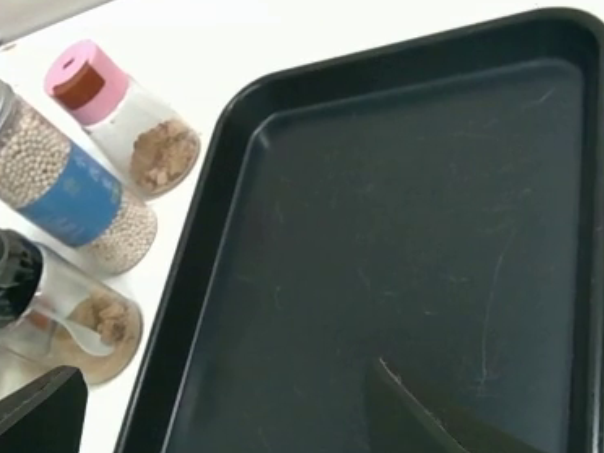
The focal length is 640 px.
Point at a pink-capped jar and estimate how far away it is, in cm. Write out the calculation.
Location: (150, 143)
Edge pixels: (61, 55), (184, 178)
Apparent size = √((184 - 61)² + (178 - 55)²) = 174 px
True size ≈ 11.6 cm
Depth = focal length · true size / apparent size = 640 · 11.6 / 174 = 42.7 cm
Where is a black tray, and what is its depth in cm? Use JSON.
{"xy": [401, 203], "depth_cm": 35.8}
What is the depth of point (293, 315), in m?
0.364
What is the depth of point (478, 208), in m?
0.331
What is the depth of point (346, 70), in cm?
40.2
